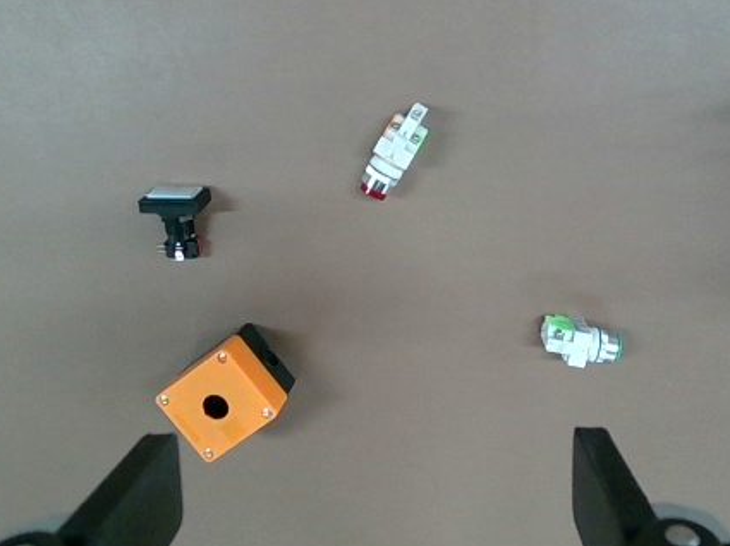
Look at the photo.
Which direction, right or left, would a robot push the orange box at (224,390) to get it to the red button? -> right
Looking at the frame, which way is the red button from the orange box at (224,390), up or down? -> up
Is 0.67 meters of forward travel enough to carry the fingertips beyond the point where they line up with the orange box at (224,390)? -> Yes.
